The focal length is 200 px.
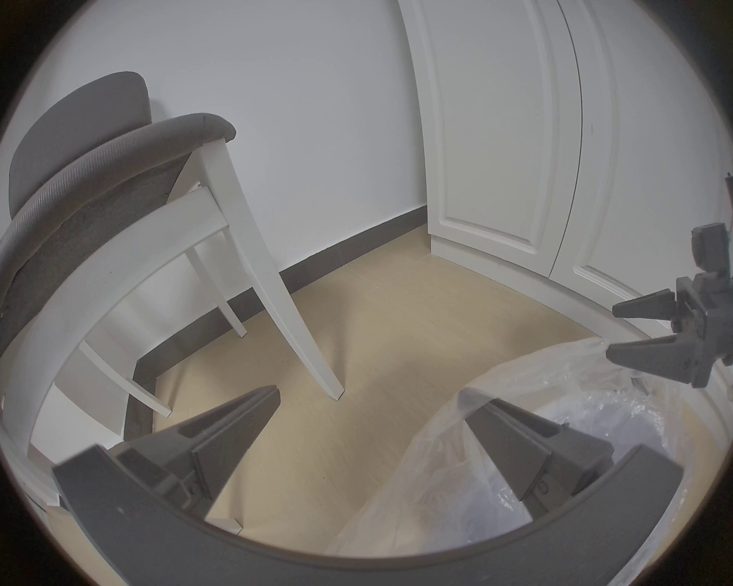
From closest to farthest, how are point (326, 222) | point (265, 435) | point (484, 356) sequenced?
point (265, 435) → point (484, 356) → point (326, 222)

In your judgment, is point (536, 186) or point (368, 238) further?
point (368, 238)

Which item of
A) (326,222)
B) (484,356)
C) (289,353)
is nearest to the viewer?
(484,356)

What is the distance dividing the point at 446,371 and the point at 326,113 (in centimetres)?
75.9

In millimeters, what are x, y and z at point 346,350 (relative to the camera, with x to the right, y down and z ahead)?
(-47, 132, 445)

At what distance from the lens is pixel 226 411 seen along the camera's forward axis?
61 mm

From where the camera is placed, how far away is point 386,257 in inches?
28.80

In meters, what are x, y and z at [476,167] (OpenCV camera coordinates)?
(0.269, -0.310, 0.400)

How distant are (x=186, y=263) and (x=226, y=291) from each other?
141mm

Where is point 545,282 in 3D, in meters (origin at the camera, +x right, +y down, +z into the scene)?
(0.461, -0.027, 0.405)

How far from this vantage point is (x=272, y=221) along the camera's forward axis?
0.52 metres

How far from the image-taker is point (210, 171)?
4.45 inches

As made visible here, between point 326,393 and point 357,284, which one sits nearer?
point 326,393

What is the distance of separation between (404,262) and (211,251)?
60.6 cm

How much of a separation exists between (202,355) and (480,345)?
0.76 metres

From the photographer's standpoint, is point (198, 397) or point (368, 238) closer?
point (198, 397)

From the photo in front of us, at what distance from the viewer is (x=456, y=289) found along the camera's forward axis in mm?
541

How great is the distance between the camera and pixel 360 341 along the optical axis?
1.507ft

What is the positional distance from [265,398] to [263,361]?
0.44 metres

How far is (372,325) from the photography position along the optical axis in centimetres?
49.2

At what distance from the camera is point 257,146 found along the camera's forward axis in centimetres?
40.6

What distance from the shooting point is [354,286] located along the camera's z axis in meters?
0.63

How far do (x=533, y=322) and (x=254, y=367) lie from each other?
0.71 meters
